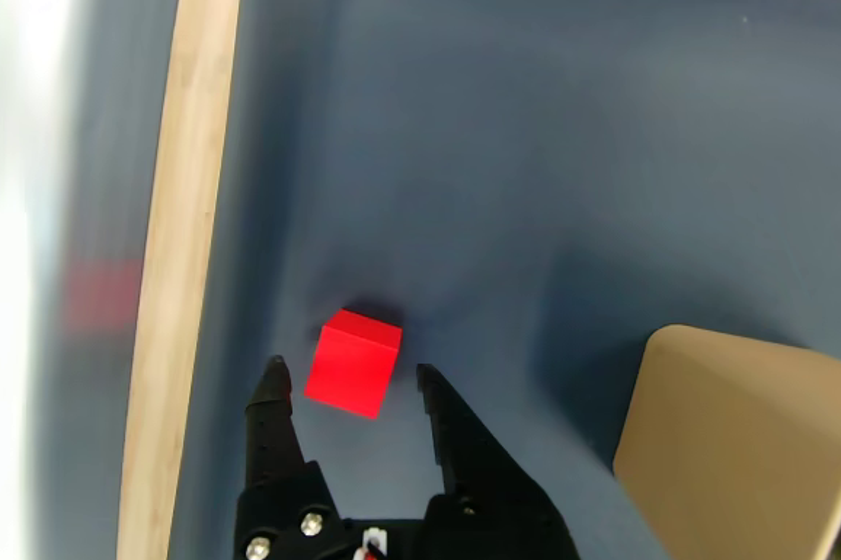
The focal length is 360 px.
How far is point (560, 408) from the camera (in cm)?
15.7
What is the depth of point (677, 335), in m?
0.138
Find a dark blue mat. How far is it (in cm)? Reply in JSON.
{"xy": [592, 122], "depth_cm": 13.7}
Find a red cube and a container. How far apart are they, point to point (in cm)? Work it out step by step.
Red cube: pixel (354, 364), depth ≈ 13.2 cm
Container: pixel (752, 472), depth ≈ 9.2 cm
Gap in the image plane ≈ 11.0 cm
Depth gap = 13.2 − 9.2 = 4.0 cm
Distance = √(gap in the image plane² + depth gap²) = √(11.0² + 4.0²) = 11.7 cm
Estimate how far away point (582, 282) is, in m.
0.147
